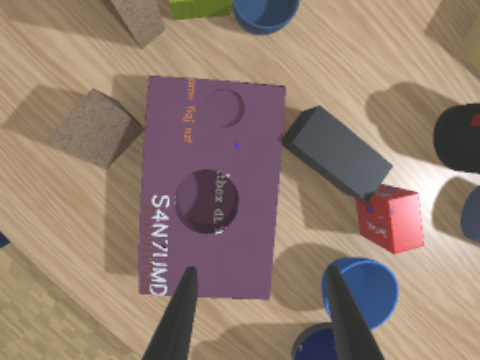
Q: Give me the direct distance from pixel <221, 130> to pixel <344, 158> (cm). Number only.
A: 9.2
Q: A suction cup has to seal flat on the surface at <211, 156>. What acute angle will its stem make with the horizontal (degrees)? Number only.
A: 90
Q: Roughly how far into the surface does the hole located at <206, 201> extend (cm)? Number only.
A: 4.0
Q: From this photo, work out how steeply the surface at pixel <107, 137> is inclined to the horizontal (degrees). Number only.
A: 67
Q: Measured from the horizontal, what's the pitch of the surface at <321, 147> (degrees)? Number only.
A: 0
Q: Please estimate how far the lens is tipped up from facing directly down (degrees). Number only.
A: 7
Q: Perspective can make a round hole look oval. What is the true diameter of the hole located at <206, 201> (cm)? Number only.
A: 4.8
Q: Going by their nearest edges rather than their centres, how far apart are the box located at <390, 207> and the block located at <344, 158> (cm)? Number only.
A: 0.4
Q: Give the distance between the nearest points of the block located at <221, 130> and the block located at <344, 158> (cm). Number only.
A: 0.5
